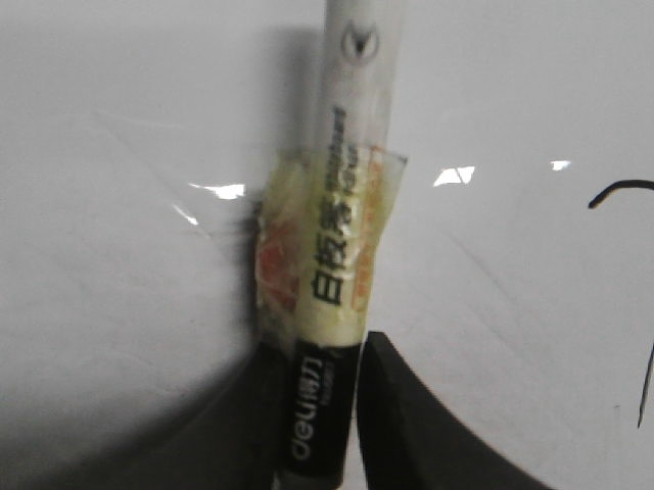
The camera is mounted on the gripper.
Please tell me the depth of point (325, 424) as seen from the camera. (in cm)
10.7 cm

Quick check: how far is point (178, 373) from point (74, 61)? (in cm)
7.3 cm

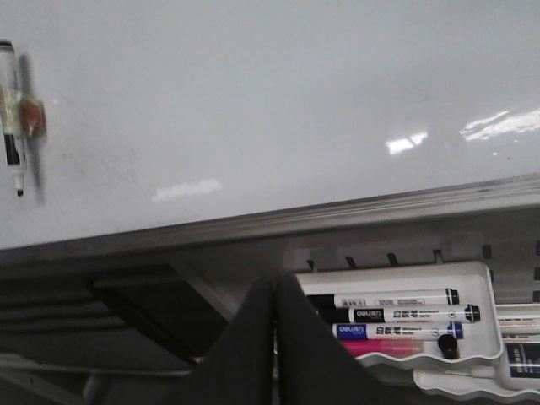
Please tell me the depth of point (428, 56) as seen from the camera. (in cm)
25.0 cm

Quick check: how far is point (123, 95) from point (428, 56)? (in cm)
23.4 cm

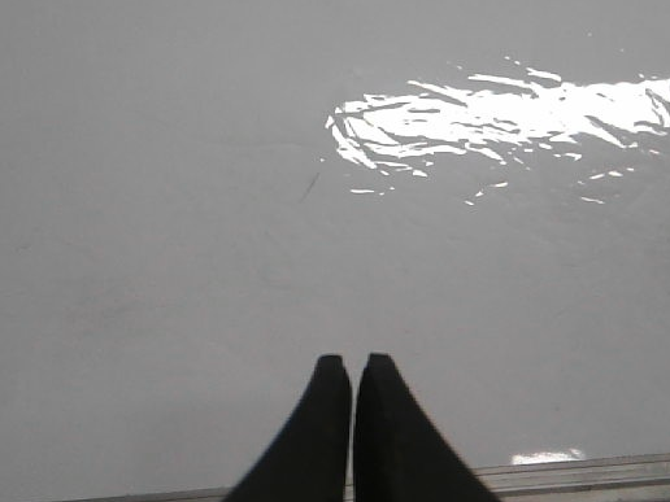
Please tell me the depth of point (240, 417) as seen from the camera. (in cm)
26.3 cm

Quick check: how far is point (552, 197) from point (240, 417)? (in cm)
16.8 cm

